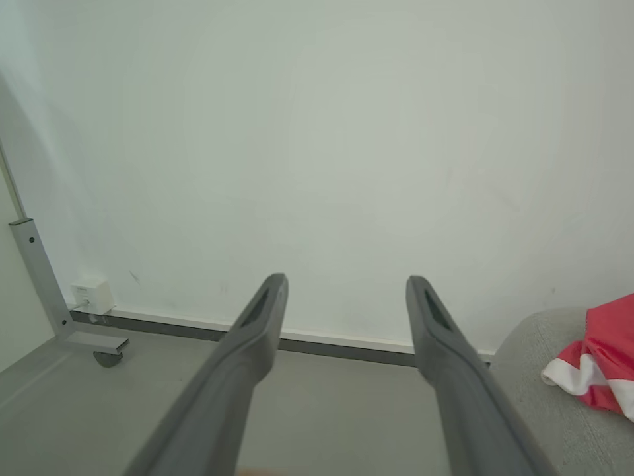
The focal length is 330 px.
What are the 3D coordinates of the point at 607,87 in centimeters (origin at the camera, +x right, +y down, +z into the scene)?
(46.8, -24.6, 48.7)

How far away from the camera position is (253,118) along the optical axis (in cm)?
68.3

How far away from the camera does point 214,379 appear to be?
0.07m

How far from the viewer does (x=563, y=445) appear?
0.857 ft

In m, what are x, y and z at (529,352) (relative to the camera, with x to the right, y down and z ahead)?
(0.269, 0.145, 0.378)

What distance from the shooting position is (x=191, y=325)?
923mm

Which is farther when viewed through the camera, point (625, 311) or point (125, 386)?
point (125, 386)

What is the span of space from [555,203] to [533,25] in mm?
296

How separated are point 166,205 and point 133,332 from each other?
442mm

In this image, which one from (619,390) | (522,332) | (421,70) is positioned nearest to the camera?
(619,390)

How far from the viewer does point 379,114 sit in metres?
0.61

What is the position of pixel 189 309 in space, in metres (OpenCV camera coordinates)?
(-0.356, 0.200, 0.920)

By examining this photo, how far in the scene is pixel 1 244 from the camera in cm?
74.0

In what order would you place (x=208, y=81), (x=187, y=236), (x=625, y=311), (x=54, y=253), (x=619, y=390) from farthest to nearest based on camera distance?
1. (x=54, y=253)
2. (x=187, y=236)
3. (x=208, y=81)
4. (x=625, y=311)
5. (x=619, y=390)

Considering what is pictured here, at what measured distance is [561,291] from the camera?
61.3 centimetres

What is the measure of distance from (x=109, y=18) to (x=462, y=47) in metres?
0.68

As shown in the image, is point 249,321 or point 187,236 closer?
point 249,321

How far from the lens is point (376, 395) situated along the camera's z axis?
2.322 feet

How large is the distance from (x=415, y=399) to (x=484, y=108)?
0.61 m

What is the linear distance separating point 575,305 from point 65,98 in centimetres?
120.8

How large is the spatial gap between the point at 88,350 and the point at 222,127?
65.0 cm

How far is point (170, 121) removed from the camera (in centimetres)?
73.7

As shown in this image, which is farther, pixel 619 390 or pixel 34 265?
pixel 34 265
